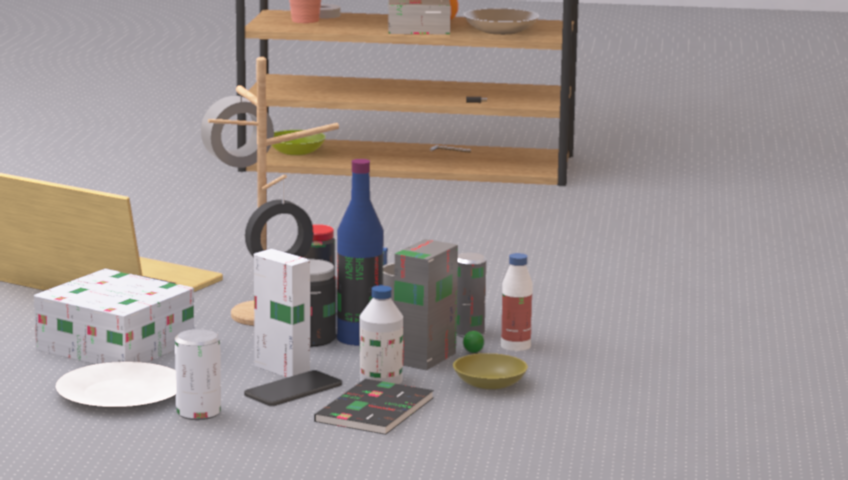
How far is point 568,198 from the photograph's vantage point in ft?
14.534

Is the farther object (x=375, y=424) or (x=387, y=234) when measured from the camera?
(x=387, y=234)

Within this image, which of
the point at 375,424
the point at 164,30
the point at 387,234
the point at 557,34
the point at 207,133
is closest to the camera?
the point at 375,424

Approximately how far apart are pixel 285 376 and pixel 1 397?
43.7cm

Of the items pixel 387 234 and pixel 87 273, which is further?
pixel 387 234

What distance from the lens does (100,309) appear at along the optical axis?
133.56 inches

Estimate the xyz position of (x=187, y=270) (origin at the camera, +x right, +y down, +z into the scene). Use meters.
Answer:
(-0.423, 0.055, 3.873)

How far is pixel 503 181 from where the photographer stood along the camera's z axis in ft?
14.906

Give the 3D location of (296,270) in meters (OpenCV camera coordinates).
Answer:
(-0.196, 0.047, 3.327)

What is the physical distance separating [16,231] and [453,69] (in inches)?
82.78

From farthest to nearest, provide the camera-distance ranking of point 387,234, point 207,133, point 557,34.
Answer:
point 557,34, point 387,234, point 207,133

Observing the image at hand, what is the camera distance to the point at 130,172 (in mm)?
4583

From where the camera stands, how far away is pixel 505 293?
3497 mm

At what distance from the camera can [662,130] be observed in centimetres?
502.3

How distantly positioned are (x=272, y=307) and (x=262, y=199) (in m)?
0.289

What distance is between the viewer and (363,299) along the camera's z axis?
350.4cm

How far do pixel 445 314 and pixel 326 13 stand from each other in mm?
1390

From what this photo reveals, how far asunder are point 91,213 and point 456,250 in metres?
0.644

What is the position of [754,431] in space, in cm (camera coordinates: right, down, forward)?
(48.6, 28.2, 318.2)

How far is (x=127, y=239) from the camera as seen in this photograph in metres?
3.619

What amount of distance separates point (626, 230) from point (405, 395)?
1058mm

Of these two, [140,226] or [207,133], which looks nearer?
[207,133]

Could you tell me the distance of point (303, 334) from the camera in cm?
336.7
